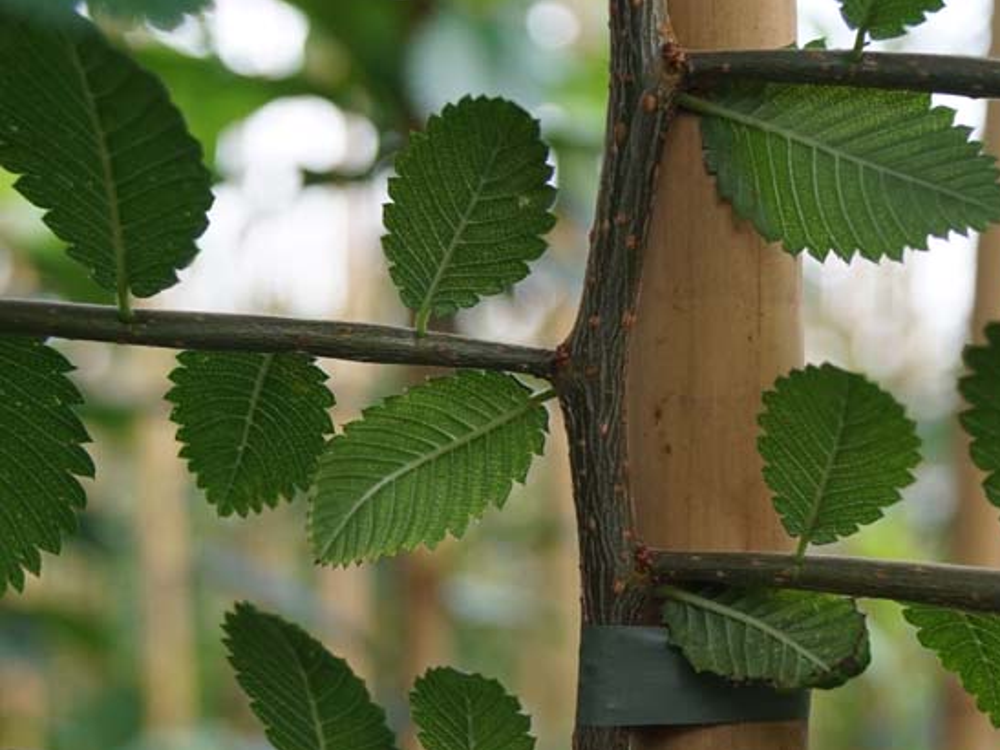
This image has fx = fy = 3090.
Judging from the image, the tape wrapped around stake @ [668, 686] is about three centimetres long.
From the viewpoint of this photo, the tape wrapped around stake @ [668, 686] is forty-three centimetres away.
